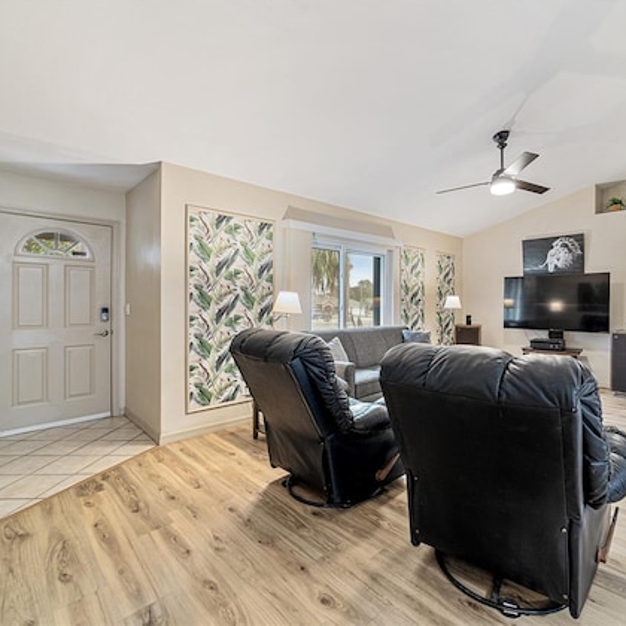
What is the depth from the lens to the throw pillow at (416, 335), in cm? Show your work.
Edge pixels: (402, 335), (430, 336)
Actual size parallel to the image plane: about 37.0 cm
Size in pixels = sqrt((430 - 402)^2 + (336 - 335)^2) = 28 px
Focal length: about 390 px
Distance from the camera = focal length * actual size / size in pixels = 390 * 37.0 / 28 = 515.4 cm
